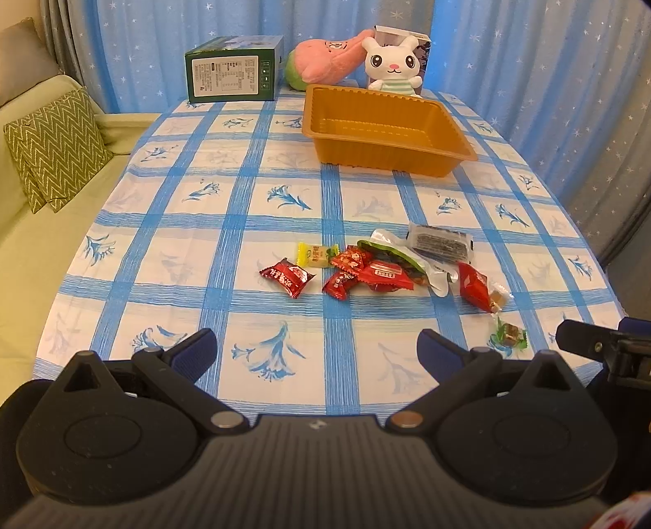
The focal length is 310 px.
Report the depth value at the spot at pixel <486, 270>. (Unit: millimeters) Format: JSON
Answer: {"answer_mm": 351}
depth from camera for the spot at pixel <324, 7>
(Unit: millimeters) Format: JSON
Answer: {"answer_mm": 700}
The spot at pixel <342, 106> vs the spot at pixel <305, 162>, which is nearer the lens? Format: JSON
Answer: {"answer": "spot at pixel <305, 162>"}
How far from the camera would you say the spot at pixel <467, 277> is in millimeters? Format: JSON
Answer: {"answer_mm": 313}
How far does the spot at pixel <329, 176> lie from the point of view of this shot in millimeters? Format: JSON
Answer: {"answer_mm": 442}
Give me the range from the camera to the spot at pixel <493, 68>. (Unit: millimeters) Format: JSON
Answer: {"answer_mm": 701}
